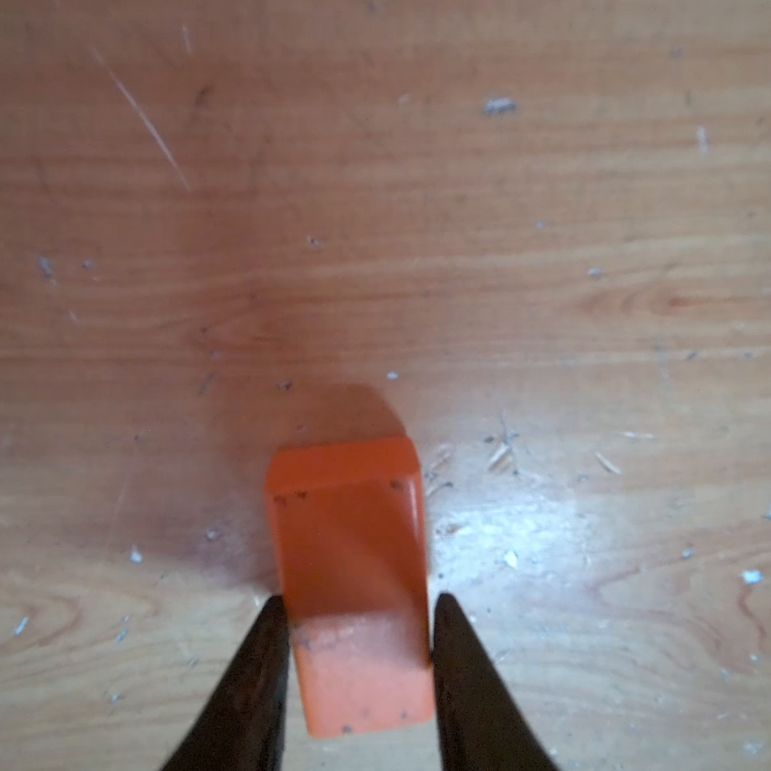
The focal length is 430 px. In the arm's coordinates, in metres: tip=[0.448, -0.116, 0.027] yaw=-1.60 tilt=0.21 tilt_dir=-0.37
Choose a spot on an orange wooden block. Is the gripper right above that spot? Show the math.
Orange wooden block: at (347, 534)
Going straight down, the gripper lands at: (361, 616)
Error right in the picture ≈ -0.003 m
Error up in the picture ≈ 0.025 m
Picture right, in the arm's axes = (cos(yaw), sin(yaw)) = (cos(-1.60), sin(-1.60)) = (-0.029, -1.000)
Picture up, in the arm's axes = (-sin(yaw), cos(yaw)) = (1.000, -0.029)
Move = error right × picture right + error up × picture up = -0.003 × (-0.029, -1.000) + 0.025 × (1.000, -0.029) = (0.025, 0.002) m
Goal = tip + move = (0.448, -0.116) + (0.025, 0.002) = (0.473, -0.114) m
Distance to move = √(0.025² + 0.002²) = 0.025 m
Lined up (within 0.02 m)? 0.025 ≥ 0.02, so no
